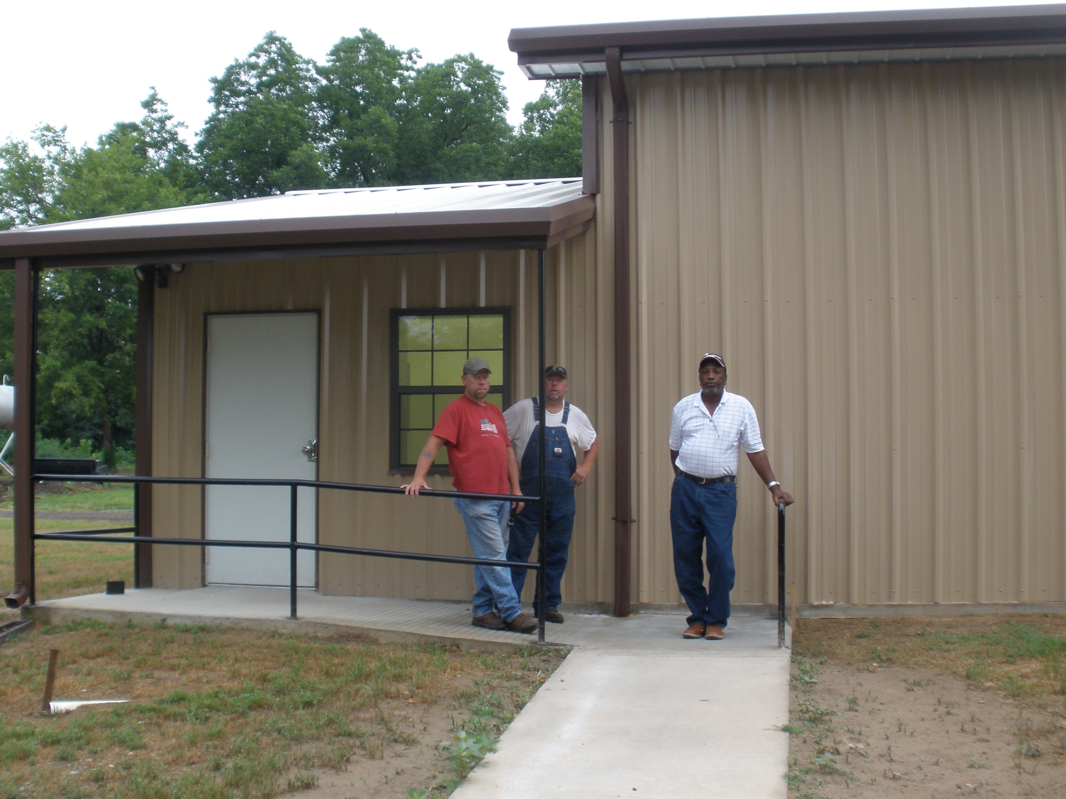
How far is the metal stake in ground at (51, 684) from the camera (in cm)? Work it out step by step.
Endpoints: (54, 648), (45, 713)
Real size ≈ 31.5 cm
Size in pixels = sqrt((54 - 45)^2 + (713 - 648)^2) = 66 px
Focal length ≈ 970 px
Depth = focal length * real size / size in pixels = 970 * 31.5 / 66 = 463.0 cm
